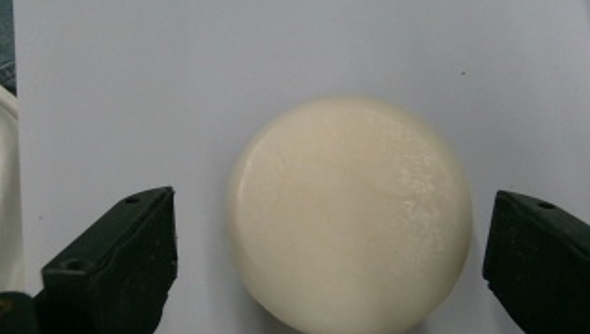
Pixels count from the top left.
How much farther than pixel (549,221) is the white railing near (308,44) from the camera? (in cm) Not in view
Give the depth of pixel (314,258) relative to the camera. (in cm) 9.5
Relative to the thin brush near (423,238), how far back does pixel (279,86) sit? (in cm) Not in the image
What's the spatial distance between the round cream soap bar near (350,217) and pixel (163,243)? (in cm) 4.3
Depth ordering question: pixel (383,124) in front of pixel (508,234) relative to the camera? No
